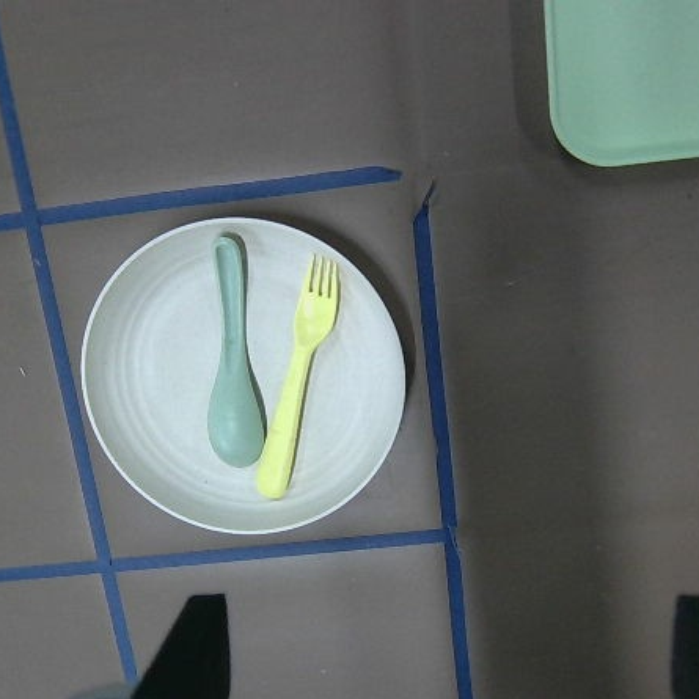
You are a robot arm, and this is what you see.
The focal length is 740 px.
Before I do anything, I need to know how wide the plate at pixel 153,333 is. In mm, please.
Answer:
About 204 millimetres.
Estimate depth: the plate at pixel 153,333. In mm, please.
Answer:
About 474 millimetres.
